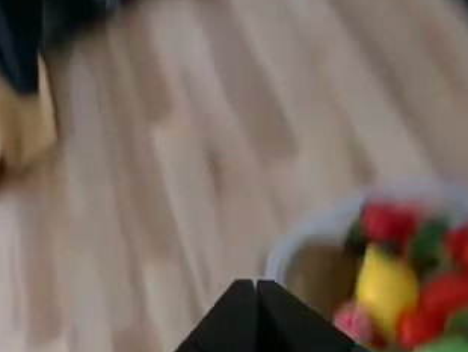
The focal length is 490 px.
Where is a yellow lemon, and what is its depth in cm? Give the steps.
Pixel: (388, 284)
Edge pixels: (369, 317), (401, 258)
Size in the image = sqrt((401 - 369)^2 + (317 - 258)^2) = 67 px
True size: about 4.6 cm
Distance = focal length * true size / size in the image = 490 * 4.6 / 67 = 33.6 cm
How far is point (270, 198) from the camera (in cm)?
42.1
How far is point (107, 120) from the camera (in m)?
0.519
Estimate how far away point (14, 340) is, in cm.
45.3
